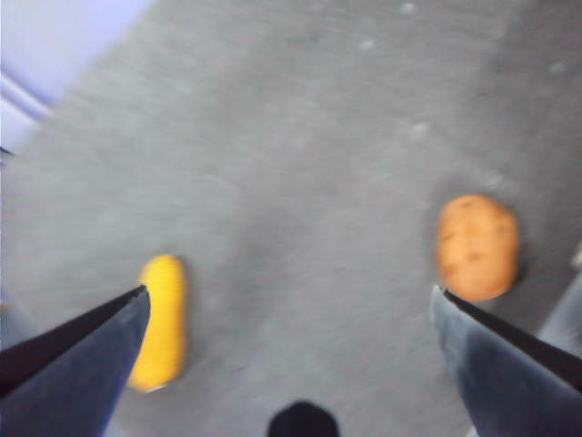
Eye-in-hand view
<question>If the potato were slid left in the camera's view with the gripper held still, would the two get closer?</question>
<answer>yes</answer>
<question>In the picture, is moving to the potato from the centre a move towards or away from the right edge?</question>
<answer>towards</answer>
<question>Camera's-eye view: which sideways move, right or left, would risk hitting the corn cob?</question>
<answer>left</answer>
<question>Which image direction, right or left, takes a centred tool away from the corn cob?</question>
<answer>right</answer>
